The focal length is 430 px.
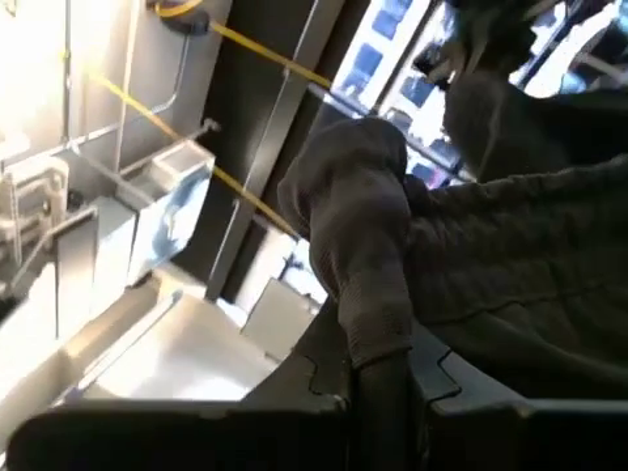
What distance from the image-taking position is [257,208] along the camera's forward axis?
396.0cm

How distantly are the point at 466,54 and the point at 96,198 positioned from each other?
342.8cm

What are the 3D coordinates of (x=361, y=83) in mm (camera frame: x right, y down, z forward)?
(366, -1160, 3226)

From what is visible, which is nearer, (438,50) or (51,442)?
(51,442)

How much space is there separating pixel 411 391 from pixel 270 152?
12.211 feet

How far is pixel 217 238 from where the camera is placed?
423.9 centimetres

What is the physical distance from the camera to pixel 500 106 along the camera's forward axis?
32.6cm

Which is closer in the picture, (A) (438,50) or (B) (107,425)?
(B) (107,425)

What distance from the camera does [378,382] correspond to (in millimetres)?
71

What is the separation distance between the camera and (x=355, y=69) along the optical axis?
3.207m

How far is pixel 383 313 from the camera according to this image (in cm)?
8.0

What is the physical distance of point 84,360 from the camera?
11.710 ft

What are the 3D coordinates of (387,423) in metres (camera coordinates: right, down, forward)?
(0.012, 0.032, 0.070)

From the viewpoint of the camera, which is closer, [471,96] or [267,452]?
[267,452]

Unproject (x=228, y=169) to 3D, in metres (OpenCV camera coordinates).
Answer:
(-0.783, -0.606, 3.916)

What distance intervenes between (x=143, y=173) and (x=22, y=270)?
1.133 metres

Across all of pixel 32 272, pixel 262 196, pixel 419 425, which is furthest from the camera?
pixel 262 196

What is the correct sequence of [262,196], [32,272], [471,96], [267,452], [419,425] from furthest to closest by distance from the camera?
[262,196], [32,272], [471,96], [419,425], [267,452]

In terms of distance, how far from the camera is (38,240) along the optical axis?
289.4 centimetres

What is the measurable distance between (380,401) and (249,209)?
397.5 cm

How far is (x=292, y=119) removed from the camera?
3.524 m

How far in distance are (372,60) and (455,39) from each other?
299.4cm
